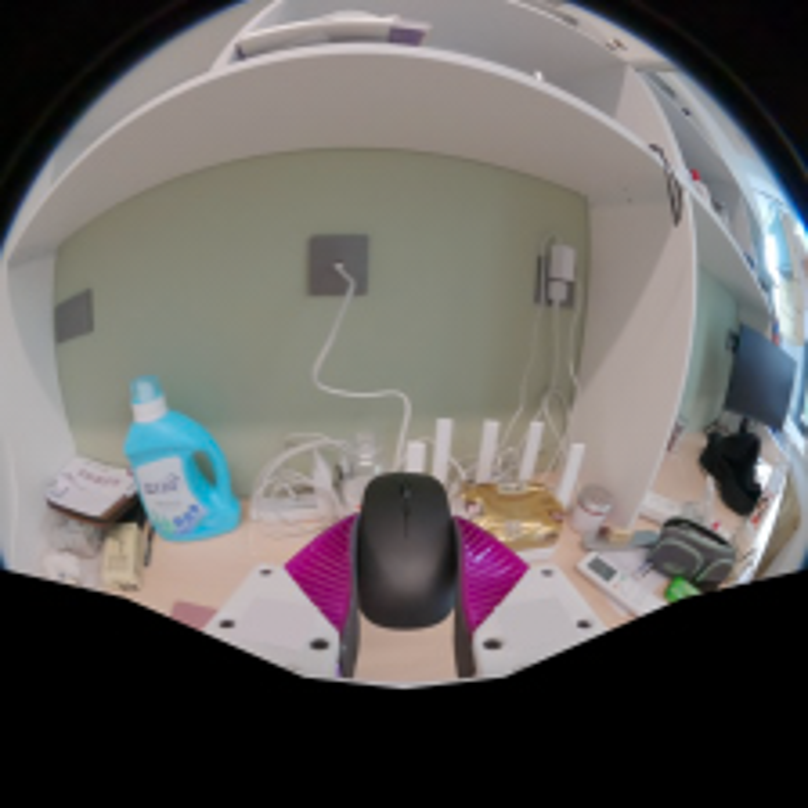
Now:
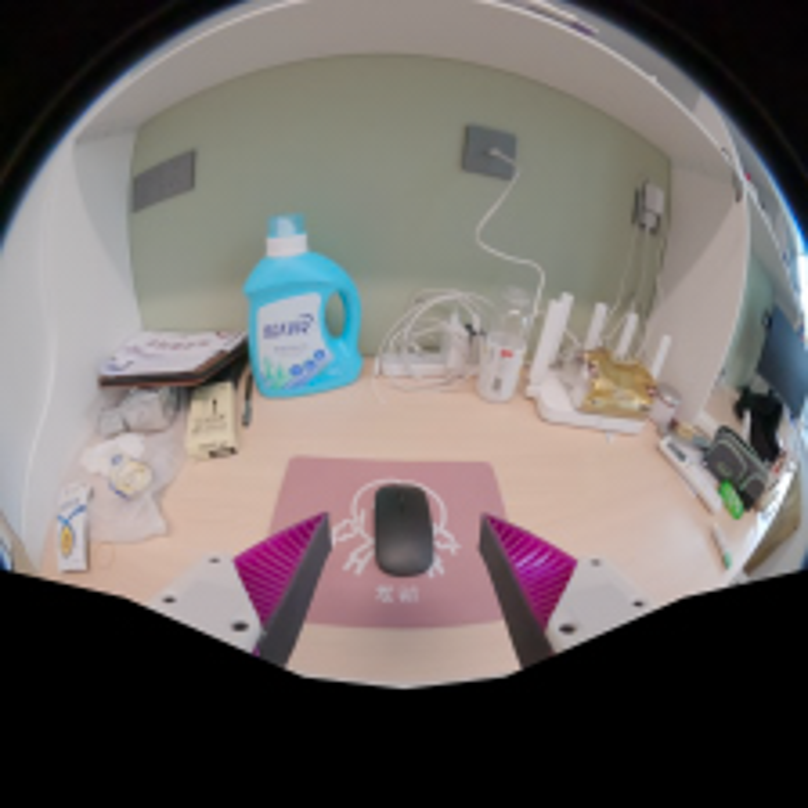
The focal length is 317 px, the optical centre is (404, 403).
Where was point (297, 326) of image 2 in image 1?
[168, 485]
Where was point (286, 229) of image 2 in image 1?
[146, 393]
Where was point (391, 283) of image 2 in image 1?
[258, 429]
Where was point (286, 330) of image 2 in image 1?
[160, 488]
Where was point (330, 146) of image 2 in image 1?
[183, 289]
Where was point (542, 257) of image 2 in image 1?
[417, 378]
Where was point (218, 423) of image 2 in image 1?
[123, 563]
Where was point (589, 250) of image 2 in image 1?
[478, 354]
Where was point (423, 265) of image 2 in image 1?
[285, 408]
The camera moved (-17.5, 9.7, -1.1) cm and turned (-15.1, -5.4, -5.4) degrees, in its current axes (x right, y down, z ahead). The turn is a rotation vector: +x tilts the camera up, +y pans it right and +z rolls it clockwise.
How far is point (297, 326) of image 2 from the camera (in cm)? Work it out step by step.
In image 1: (168, 485)
Lens distortion: too large to triangulate
Estimated depth ≈ 42.2 cm
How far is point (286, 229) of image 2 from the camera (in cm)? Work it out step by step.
In image 1: (146, 393)
Lens distortion: too large to triangulate
Estimated depth ≈ 35.3 cm
